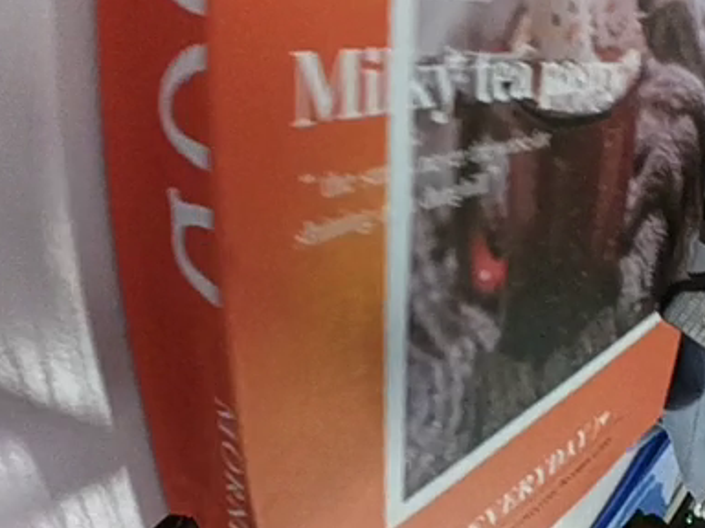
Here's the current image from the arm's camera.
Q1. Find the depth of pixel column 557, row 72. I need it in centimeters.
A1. About 10.9 centimeters.

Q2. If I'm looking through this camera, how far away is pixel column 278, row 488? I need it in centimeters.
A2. I'd say 8.7 centimeters.

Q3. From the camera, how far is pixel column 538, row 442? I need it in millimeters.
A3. It's about 149 millimeters away.

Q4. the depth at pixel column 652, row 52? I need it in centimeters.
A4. Close to 13.5 centimeters.

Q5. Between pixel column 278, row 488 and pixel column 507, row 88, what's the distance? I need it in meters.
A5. Estimated: 0.073 meters.

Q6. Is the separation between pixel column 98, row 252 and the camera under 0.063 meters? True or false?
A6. False

